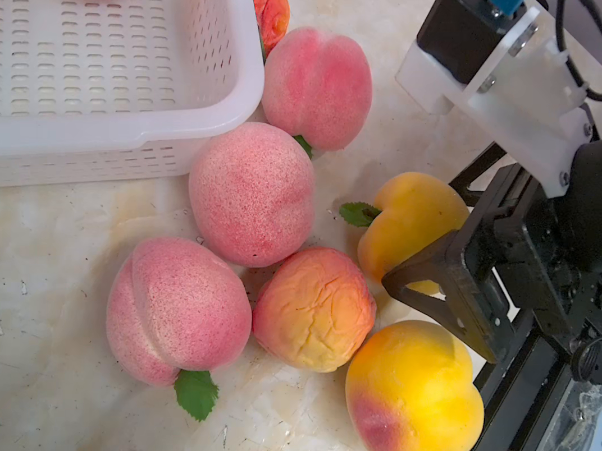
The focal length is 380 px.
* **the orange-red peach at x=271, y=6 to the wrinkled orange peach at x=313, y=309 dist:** 219 mm.
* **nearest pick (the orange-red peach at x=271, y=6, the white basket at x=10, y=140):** The white basket.
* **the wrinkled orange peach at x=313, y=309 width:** 63 mm.
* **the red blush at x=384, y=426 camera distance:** 203 mm.
